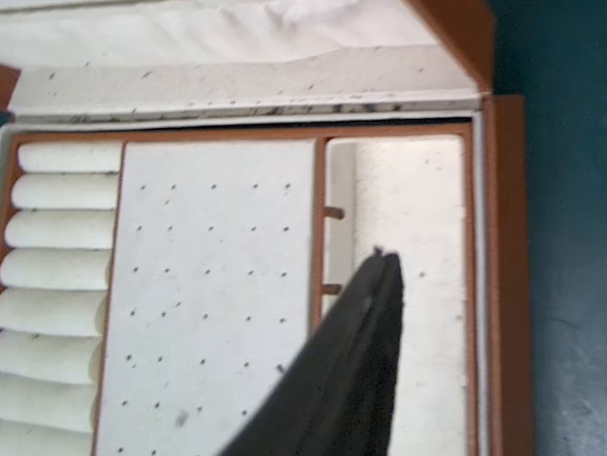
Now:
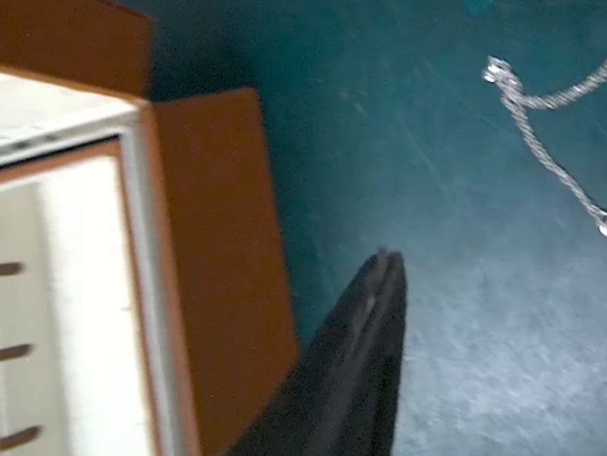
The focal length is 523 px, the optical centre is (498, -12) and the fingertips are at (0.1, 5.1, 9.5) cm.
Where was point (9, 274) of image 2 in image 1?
[338, 218]
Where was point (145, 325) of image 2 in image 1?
[475, 297]
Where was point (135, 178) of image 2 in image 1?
[479, 160]
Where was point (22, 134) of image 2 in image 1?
[375, 98]
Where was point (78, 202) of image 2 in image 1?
[407, 169]
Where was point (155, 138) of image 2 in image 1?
[493, 128]
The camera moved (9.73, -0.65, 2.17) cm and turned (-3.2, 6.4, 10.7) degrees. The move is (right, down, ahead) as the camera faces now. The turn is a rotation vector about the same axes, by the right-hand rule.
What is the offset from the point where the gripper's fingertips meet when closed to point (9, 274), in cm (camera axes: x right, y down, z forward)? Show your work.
Same point in image 1: (338, 218)
Lens distortion: small
With the camera's turn undone = (338, 218) rotated by (3.2, -6.4, -10.7) degrees = (321, 223)
Disparity in x = 321 − 9 = 312 px
Pixels from centre = 321 − 498 = -177 px
Depth = (focal length × move right − pixels from centre × move ahead) ÷ disparity = (523 × 9.73 − (-177) × 2.17) ÷ 312 = (5088.79 − (-384.09)) ÷ 312 = 5472.88 ÷ 312 = 17.5 cm
Right of the camera ≈ -16.5 cm
Down from the camera ≈ 9.0 cm
Offset = (right, down, depth) − fingertips = (-16.5, 9.0, 17.5) − (0.1, 5.1, 9.5) = (-16.6, 3.9, 8.0) cm
If I closed now, would that point be between the fingertips? no
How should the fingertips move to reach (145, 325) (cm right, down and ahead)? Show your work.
Same point in image 1: (475, 297)
Lens distortion: small
With the camera's turn undone = (475, 297) rotated by (3.2, -6.4, -10.7) degrees = (472, 265)
Disparity in x = 472 − 145 = 327 px
Pixels from centre = 472 − 498 = -26 px
Depth = (focal length × move right − pixels from centre × move ahead) ÷ disparity = (523 × 9.73 − (-26) × 2.17) ÷ 327 = (5088.79 − (-56.42)) ÷ 327 = 5145.21 ÷ 327 = 15.7 cm
Right of the camera ≈ -10.7 cm
Down from the camera ≈ 9.5 cm
Offset = (right, down, depth) − fingertips = (-10.7, 9.5, 15.7) − (0.1, 5.1, 9.5) = (-10.8, 4.4, 6.2) cm
If I closed now, would that point be between the fingertips? no
